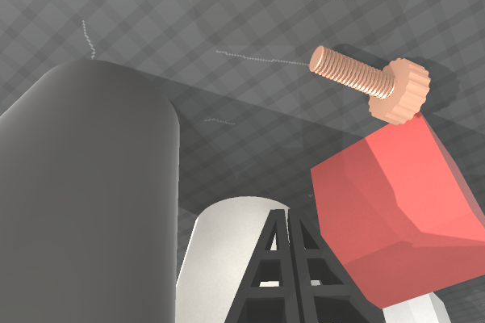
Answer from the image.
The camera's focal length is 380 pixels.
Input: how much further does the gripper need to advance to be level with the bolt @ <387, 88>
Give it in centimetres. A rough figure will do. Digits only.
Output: 3
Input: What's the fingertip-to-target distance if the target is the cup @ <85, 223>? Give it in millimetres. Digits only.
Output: 53
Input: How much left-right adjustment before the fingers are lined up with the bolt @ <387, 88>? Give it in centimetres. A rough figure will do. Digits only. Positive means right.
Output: 3
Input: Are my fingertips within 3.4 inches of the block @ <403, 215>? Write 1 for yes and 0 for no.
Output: 1
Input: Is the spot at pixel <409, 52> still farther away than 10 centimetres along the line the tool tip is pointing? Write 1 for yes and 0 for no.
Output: 0
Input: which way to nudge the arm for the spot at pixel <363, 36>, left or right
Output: right
